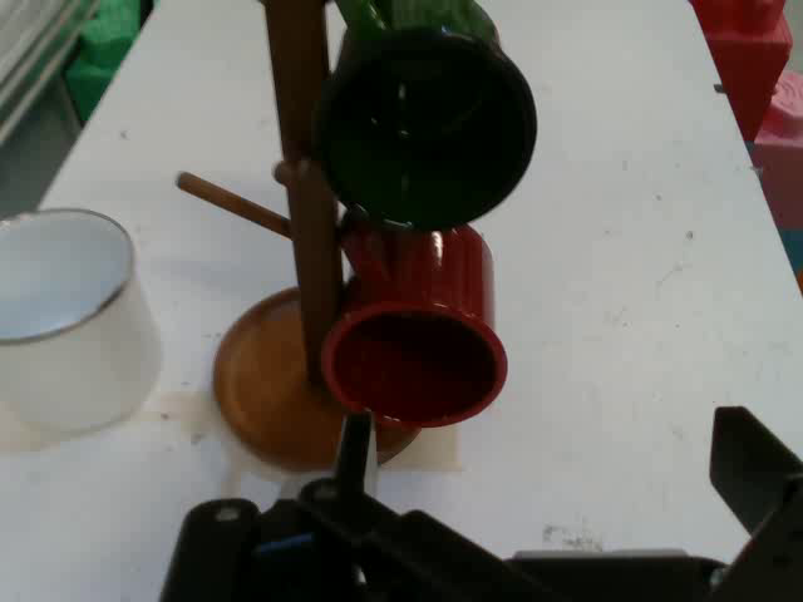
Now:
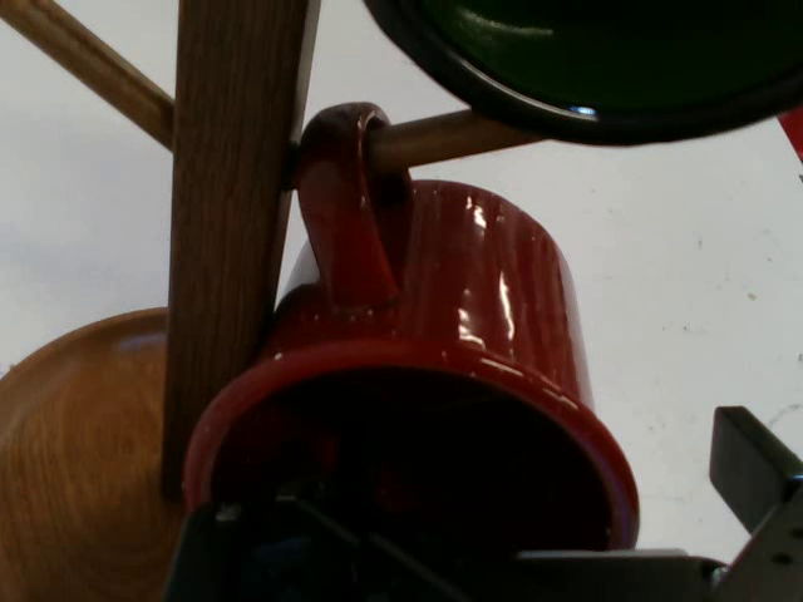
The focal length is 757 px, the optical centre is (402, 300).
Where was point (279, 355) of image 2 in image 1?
[347, 315]
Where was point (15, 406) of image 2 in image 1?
[230, 352]
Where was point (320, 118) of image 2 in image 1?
[345, 213]
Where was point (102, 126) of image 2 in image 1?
[221, 175]
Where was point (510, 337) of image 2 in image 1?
[435, 291]
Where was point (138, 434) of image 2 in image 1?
[291, 356]
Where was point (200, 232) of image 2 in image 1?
[306, 267]
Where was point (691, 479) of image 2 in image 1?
[601, 333]
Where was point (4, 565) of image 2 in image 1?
[246, 422]
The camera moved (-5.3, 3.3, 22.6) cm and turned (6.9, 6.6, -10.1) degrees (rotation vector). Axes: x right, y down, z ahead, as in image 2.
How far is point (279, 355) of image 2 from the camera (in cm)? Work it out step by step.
Match in image 1: (347, 315)
Lens distortion: small
Without the rotation = (347, 315) rotated by (-6.9, -6.6, 10.1) degrees = (248, 389)
Disparity in y = 389 - 355 = 34 px
Pixels from centre = 389 - 300 = 89 px
Depth = (focal length * move down - pixels from centre * move ahead) / disparity = (757 * 3.3 - 89 * 22.6) / 34 = (2498.1 - 2011.4) / 34 = 486.7 / 34 = 14.3 cm
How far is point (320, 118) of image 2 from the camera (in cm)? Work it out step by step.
Match in image 1: (345, 213)
Lens distortion: small
Without the rotation = (345, 213) rotated by (-6.9, -6.6, 10.1) degrees = (266, 287)
Disparity in y = 287 - 118 = 169 px
Pixels from centre = 287 - 300 = -13 px
Depth = (focal length * move down - pixels from centre * move ahead) / disparity = (757 * 3.3 - (-13) * 22.6) / 169 = (2498.1 - (-293.8)) / 169 = 2791.9 / 169 = 16.5 cm
